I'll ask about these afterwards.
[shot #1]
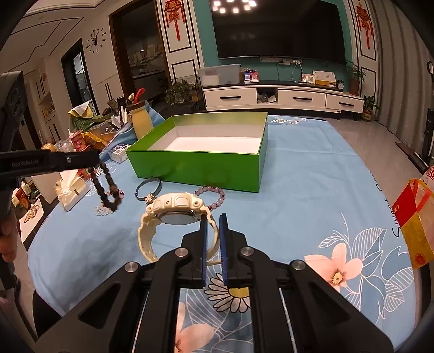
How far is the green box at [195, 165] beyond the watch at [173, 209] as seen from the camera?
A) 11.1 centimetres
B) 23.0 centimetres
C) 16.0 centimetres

C)

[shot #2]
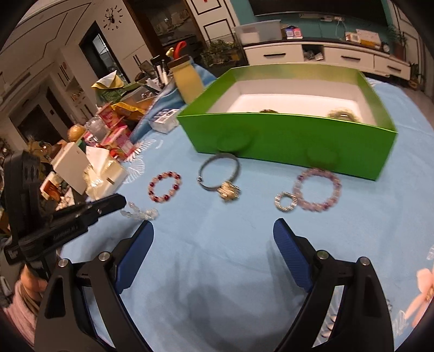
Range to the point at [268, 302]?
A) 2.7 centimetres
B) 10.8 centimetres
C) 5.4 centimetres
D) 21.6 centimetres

B)

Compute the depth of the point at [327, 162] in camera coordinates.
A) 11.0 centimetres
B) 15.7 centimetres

B)

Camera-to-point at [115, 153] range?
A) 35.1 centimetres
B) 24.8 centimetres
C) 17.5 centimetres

A)

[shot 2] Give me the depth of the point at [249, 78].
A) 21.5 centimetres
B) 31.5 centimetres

B)

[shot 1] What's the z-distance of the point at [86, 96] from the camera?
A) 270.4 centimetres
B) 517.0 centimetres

A)

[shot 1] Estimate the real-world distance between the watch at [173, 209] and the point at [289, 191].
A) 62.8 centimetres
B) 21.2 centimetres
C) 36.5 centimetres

B)

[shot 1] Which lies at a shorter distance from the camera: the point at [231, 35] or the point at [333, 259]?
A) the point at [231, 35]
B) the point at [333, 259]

B)

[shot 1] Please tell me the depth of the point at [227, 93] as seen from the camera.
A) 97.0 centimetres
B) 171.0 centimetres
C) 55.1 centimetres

B)

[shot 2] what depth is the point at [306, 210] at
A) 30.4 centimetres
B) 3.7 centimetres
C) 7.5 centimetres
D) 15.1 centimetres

D)

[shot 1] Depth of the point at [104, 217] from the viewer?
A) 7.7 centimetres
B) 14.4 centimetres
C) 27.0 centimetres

C)

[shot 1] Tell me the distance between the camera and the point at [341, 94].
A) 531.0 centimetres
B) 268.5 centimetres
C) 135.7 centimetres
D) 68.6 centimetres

C)

